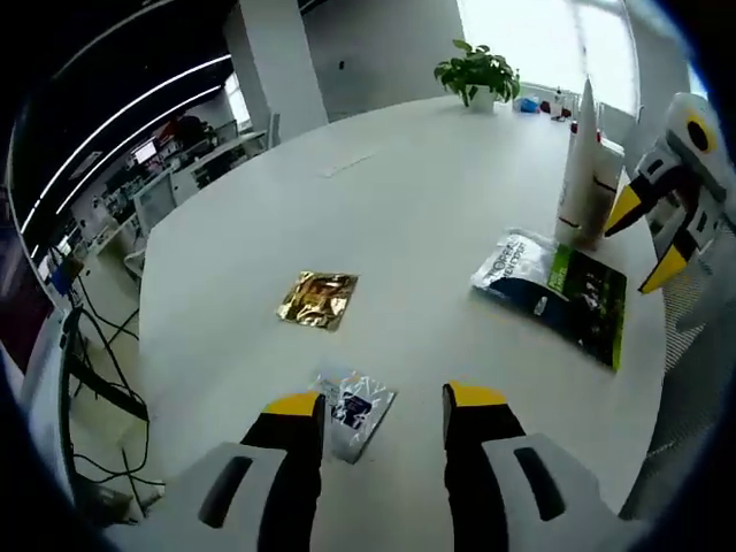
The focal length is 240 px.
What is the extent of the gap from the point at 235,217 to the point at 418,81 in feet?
9.187

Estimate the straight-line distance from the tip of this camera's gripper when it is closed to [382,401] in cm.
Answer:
4.4

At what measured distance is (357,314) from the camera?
0.674 feet

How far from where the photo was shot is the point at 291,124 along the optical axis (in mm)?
2396

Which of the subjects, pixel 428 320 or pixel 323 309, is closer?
pixel 428 320

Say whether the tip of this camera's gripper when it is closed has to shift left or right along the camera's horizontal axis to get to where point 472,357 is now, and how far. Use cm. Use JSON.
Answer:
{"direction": "right", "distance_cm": 7.4}

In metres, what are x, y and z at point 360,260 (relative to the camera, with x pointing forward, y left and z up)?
(0.252, 0.013, 0.016)

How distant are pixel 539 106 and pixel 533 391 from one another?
148.7 cm

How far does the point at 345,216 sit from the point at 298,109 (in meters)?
2.925

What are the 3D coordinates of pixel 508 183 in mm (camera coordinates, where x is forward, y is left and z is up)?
(319, -211, 145)

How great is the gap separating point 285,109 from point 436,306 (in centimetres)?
303.9

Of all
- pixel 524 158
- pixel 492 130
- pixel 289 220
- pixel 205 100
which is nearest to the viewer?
pixel 289 220

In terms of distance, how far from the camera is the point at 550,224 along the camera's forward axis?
0.785 feet

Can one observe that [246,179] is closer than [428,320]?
No

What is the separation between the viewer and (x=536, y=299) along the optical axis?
172mm

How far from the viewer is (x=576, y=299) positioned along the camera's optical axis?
0.526 feet

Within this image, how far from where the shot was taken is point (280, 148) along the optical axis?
0.781m

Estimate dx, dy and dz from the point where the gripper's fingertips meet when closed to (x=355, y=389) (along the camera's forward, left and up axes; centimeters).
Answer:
(3.5, 1.0, -3.0)

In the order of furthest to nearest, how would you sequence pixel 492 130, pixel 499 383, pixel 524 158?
pixel 492 130, pixel 524 158, pixel 499 383

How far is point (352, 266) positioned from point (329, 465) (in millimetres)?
184

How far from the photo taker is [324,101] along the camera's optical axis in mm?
2951

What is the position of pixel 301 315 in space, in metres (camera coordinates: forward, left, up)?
(0.215, 0.066, -0.036)

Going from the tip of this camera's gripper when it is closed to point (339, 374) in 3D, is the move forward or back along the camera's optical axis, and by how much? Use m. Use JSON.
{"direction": "forward", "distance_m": 0.045}

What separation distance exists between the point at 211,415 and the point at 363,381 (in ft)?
0.473

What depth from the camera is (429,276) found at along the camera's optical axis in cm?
22.0

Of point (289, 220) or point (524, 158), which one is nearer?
point (289, 220)

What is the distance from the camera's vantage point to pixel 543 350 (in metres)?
0.146
